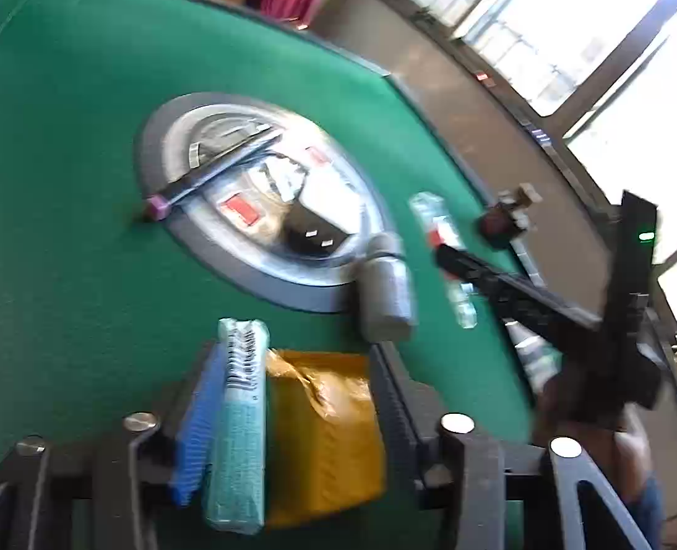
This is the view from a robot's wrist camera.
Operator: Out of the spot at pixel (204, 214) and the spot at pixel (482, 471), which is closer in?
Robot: the spot at pixel (482, 471)
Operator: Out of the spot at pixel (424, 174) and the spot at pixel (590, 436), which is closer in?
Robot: the spot at pixel (590, 436)
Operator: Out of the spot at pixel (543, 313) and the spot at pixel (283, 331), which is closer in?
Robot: the spot at pixel (543, 313)
